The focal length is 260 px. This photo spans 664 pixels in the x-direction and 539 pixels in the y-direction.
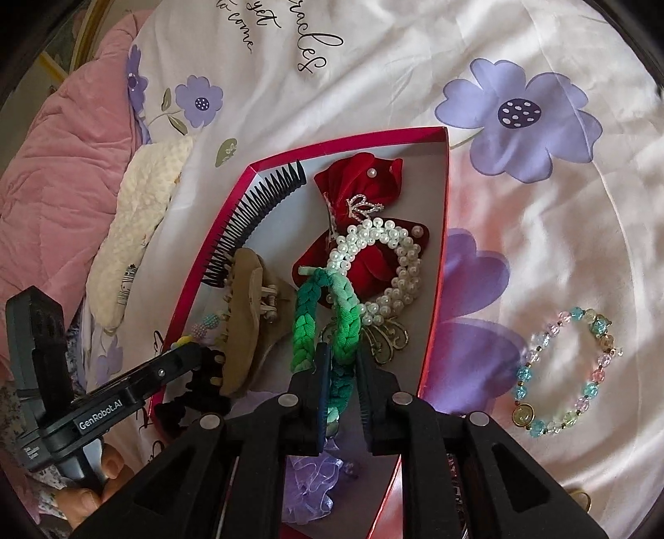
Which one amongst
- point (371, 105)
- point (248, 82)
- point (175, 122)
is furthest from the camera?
point (175, 122)

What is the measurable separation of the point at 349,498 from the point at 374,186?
20.5cm

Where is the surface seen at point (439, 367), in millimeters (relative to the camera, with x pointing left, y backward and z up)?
(-53, -119, -43)

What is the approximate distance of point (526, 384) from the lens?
0.301ft

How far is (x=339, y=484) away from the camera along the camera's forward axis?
4.13 inches

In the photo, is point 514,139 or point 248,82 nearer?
point 514,139

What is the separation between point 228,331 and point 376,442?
0.13 metres

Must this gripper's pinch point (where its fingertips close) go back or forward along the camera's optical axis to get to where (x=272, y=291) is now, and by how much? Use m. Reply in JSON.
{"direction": "forward", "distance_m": 0.033}

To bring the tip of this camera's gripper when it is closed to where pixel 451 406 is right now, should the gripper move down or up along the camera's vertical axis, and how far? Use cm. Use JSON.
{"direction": "down", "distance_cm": 2.6}

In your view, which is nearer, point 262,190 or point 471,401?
point 471,401

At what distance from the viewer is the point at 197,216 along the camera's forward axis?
32.2cm

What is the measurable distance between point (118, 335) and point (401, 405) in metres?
0.49

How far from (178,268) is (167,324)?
80 millimetres

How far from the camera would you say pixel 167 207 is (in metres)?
0.42

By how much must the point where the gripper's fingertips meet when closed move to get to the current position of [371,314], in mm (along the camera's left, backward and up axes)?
(-18, -9, 20)

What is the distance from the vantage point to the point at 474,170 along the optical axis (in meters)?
0.17

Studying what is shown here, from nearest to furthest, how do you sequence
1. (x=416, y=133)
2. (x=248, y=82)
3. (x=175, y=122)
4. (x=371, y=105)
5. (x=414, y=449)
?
(x=414, y=449) → (x=416, y=133) → (x=371, y=105) → (x=248, y=82) → (x=175, y=122)

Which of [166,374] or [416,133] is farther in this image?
[416,133]

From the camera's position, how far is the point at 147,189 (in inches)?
16.04

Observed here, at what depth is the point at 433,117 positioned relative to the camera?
17.9 cm

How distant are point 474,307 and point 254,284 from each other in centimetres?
13.0

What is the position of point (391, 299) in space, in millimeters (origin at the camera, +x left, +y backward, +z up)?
(-30, -137, -8)

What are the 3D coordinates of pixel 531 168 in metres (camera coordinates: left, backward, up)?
(-0.147, -0.137, 0.087)

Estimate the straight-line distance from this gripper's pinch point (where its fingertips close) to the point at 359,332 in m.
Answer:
0.02

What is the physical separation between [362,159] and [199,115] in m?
0.49

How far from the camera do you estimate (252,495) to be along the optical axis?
0.04 m

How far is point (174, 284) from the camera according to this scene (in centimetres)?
28.0
